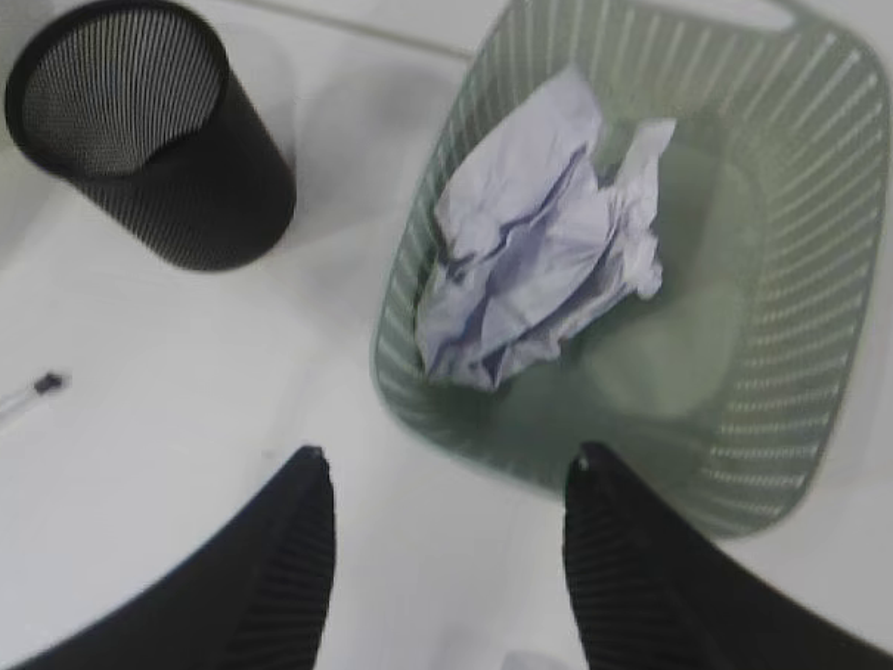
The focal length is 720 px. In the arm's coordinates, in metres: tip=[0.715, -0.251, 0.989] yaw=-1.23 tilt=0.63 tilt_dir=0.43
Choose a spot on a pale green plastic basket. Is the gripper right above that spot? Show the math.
Pale green plastic basket: at (803, 282)
Spot straight below the gripper: (466, 461)
Error right in the picture ≈ 0.139 m
Error up in the picture ≈ 0.071 m
Picture right, in the arm's axes = (cos(yaw), sin(yaw)) = (cos(-1.23), sin(-1.23)) = (0.334, -0.942)
Picture up, in the arm's axes = (-sin(yaw), cos(yaw)) = (0.942, 0.334)
Move = error right · picture right + error up · picture up = 0.139 · (0.334, -0.942) + 0.071 · (0.942, 0.334) = (0.113, -0.107) m
Target = tip + move = (0.715, -0.251) + (0.113, -0.107) = (0.828, -0.358) m
Length of the move = √(0.113² + (-0.107)²) = 0.156 m
Lined up (within 0.02 m)? 0.156 ≥ 0.02, so no
